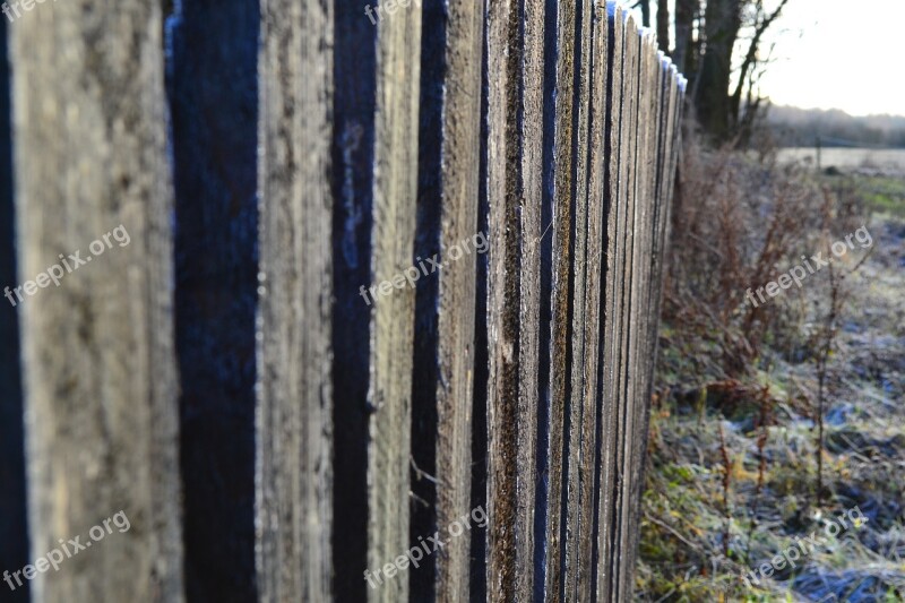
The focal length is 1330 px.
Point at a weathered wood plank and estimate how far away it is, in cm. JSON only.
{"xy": [625, 307], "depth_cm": 265.2}
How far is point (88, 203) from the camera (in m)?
1.277
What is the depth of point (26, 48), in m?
1.246
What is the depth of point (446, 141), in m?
1.588
